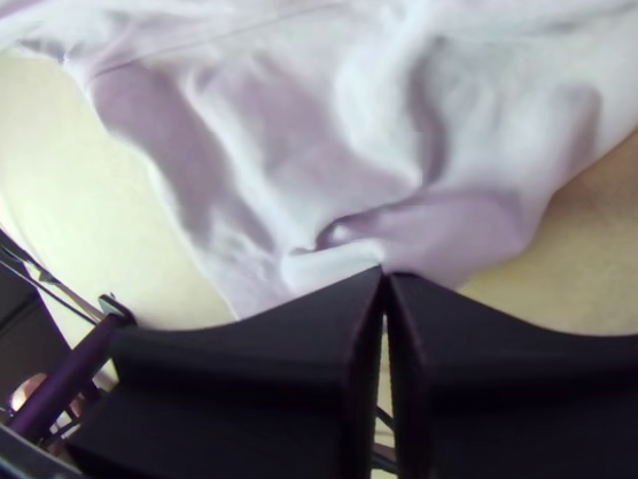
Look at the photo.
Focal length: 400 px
Input: How far is the point at (253, 129) from me, looking through this camera? Report lengths in inches. Format: JSON
Output: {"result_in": 5.1}
Input: What's the distance between the point at (598, 321) and the point at (306, 89)? Report lengths in inches. Format: JSON
Output: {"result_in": 5.6}
Input: For this photo, is the point at (130, 224) or the point at (598, 321) closer to the camera? Format: JSON
Output: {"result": "point at (598, 321)"}
Input: What's the z-distance of the point at (567, 163) from the camera? Report lengths in inches. Format: JSON
Output: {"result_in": 3.6}
Input: The point at (82, 1) and the point at (582, 252): which is further from the camera? Format: JSON
Output: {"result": "point at (82, 1)"}
